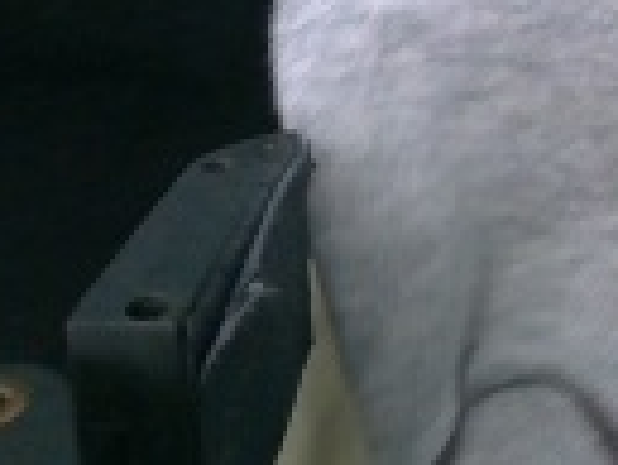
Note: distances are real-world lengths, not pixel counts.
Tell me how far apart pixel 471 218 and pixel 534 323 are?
12mm

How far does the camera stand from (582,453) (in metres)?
0.095

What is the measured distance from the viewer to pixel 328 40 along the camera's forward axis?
0.320 feet

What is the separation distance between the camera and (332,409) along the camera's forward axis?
10.1 centimetres

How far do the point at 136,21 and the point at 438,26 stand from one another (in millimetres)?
37

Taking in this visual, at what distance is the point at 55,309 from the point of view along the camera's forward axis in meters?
0.123

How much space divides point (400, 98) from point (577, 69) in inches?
0.67

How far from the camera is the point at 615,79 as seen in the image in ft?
0.312

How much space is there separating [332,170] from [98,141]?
3.3 centimetres

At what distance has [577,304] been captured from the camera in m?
0.096

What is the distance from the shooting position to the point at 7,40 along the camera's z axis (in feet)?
0.379

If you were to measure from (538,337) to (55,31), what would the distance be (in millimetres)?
61

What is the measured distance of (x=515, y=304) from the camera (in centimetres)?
9.8

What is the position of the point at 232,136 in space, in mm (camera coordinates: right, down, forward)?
(-7, -10, 106)

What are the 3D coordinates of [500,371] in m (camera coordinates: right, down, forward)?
(0.018, 0.013, 0.098)

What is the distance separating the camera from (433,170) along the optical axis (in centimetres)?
9.7

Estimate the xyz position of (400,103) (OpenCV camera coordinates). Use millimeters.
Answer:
(9, -12, 97)

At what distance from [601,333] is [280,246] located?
31 mm
